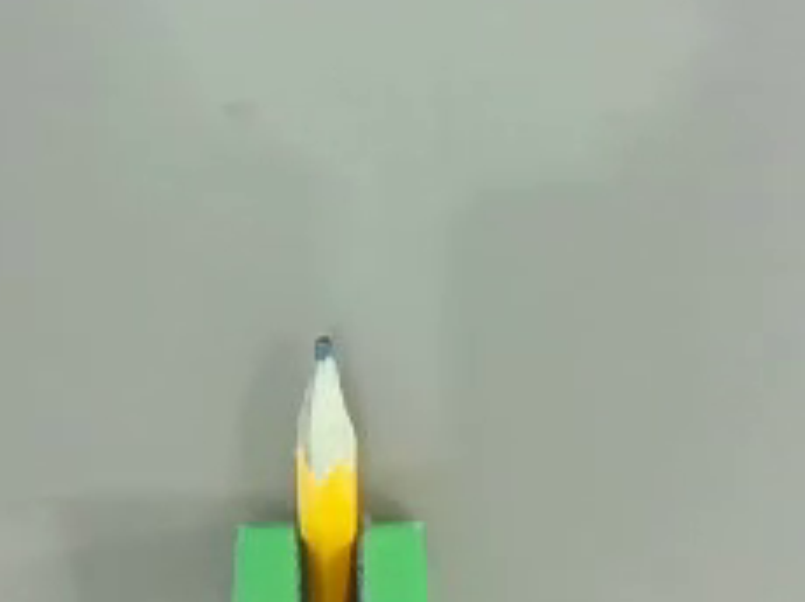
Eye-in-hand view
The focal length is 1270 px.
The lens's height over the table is 13.9 centimeters.
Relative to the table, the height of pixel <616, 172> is 0.0 centimeters.
